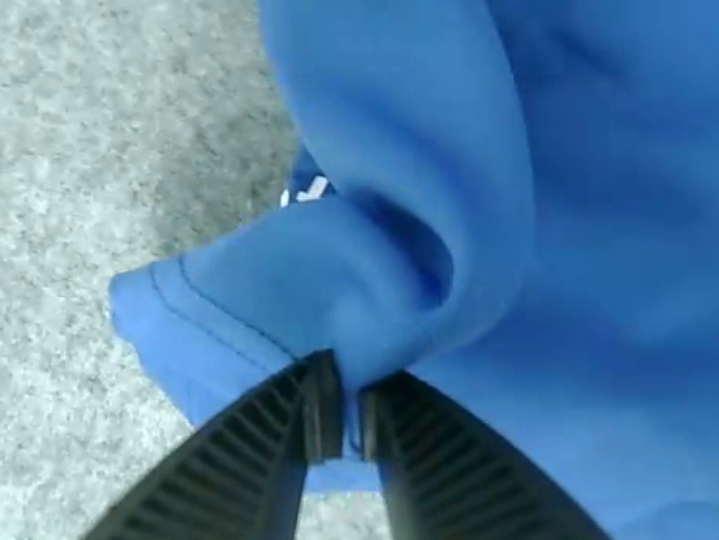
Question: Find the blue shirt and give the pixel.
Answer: 576,187

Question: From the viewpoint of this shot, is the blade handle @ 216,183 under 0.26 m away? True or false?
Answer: I can't see the blade handle here.

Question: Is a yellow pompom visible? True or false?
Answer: false

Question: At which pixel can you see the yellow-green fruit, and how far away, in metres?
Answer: The camera can't see the yellow-green fruit from here.

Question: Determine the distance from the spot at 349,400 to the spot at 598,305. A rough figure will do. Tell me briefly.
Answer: approx 0.06 m

